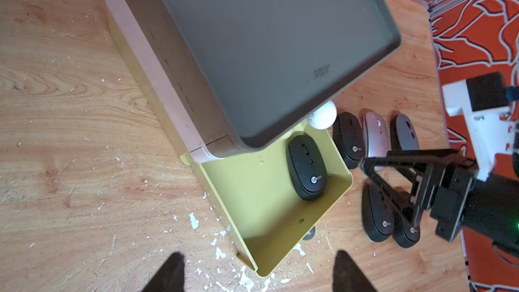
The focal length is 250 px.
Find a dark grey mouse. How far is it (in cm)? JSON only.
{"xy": [307, 169], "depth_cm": 40.2}
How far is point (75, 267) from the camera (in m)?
0.275
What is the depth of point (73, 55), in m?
0.306
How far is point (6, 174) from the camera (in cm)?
26.2
